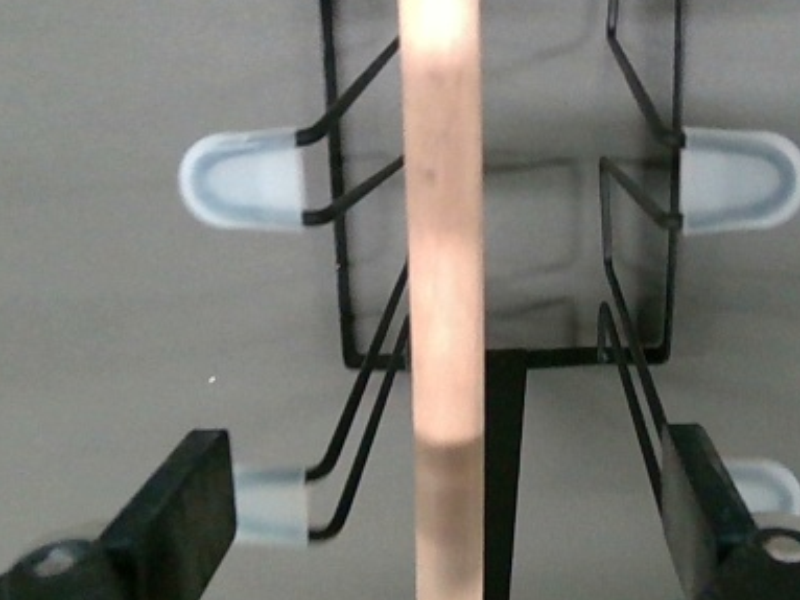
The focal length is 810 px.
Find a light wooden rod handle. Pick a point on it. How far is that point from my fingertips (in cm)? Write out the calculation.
Where the fingertips would meet: at (450, 486), depth ≈ 16.4 cm
Light wooden rod handle: at (439, 172), depth ≈ 13.4 cm
Ahead = object depth − fingertip depth = 13.4 − 16.4 = -3.0 cm
Right of the fingertips ≈ 0.0 cm
Down from the fingertips ≈ -6.4 cm
Distance = √(ahead² + right² + down²) = √((-3.0)² + 0.0² + (-6.4)²) = 7.1 cm
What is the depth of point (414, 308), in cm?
14.3
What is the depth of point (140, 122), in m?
0.317
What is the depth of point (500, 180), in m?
0.316
